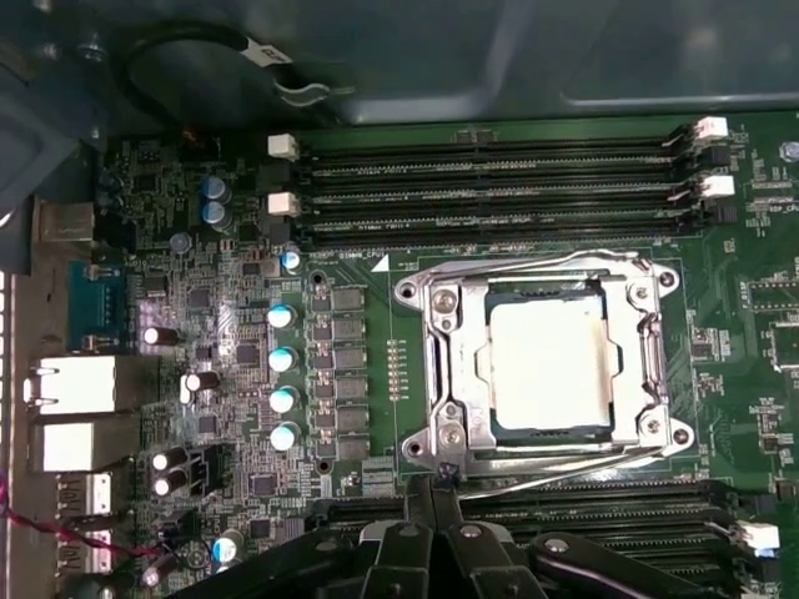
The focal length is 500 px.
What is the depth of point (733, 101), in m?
0.181
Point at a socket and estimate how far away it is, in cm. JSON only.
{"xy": [440, 374], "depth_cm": 17.4}
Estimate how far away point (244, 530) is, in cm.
17.3
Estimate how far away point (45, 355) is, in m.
0.153
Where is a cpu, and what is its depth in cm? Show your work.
Pixel: (549, 370)
Opposite edges: (547, 300), (556, 428)
Size in pixels = √((556 - 547)² + (428 - 300)²) = 128 px
True size ≈ 4.4 cm
Depth = focal length · true size / size in pixels = 500 · 4.4 / 128 = 17.2 cm
